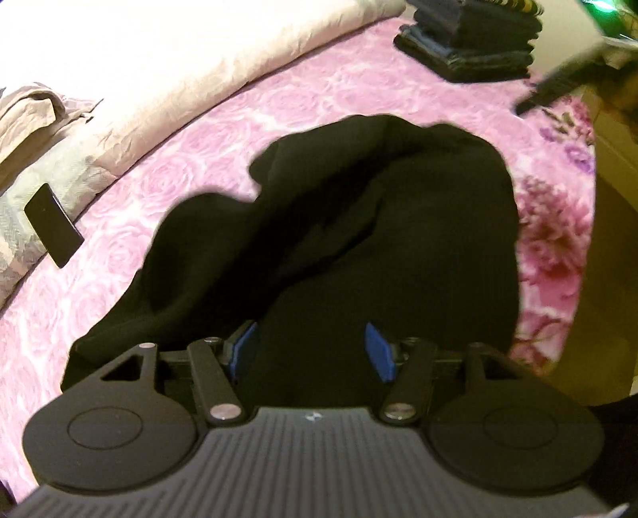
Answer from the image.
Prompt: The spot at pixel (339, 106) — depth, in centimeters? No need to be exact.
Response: Close to 54 cm.

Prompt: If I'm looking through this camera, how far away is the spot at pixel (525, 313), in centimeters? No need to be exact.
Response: It's 28 cm away.

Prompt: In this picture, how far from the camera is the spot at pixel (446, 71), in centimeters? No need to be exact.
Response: Approximately 56 cm.

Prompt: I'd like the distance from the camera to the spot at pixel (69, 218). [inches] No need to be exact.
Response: Around 17 in.

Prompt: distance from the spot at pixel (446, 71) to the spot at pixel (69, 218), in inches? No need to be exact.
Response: About 35 in.

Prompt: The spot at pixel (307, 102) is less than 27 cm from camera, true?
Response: no

